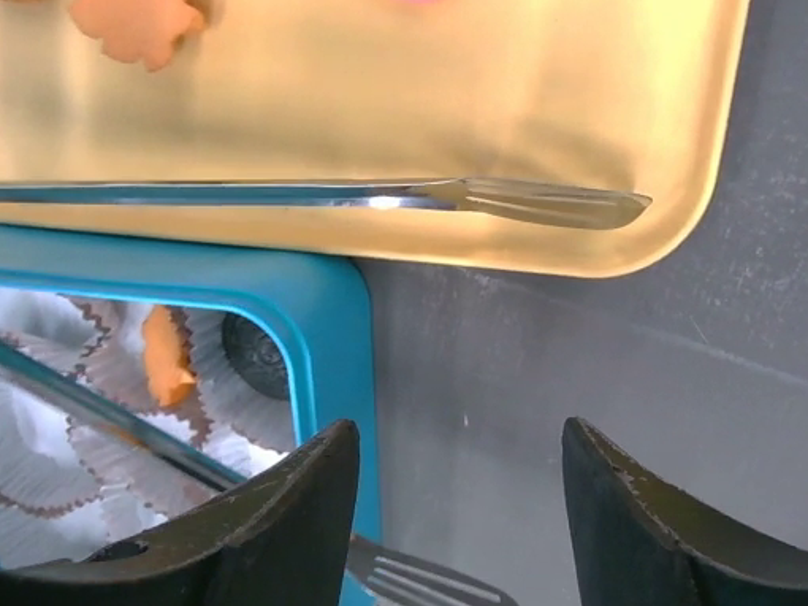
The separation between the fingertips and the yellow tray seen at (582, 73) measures 5 inches.
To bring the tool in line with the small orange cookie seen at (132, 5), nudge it left.
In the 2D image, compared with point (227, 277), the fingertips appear lower.
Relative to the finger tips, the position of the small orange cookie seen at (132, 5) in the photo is higher.
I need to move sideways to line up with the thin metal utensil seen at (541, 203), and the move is 1 inch right.
